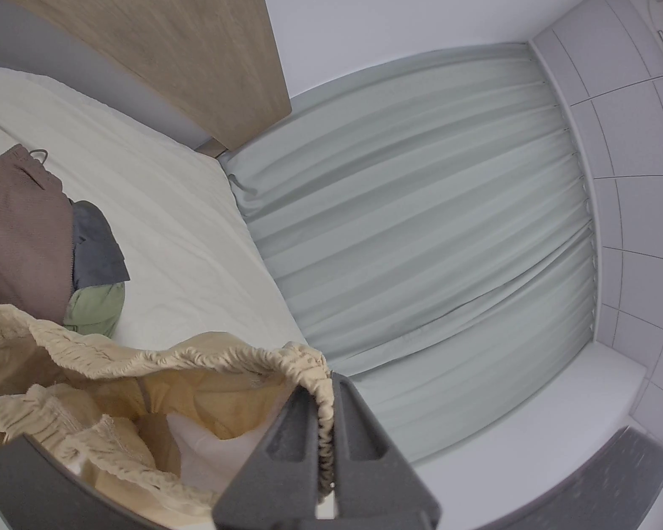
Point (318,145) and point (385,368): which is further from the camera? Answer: Point (385,368)
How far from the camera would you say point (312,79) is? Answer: 88.2 cm
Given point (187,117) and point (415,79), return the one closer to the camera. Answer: Point (187,117)
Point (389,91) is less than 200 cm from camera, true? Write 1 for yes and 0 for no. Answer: 1
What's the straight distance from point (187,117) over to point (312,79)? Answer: 64.4 cm
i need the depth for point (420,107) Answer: 98.9 cm
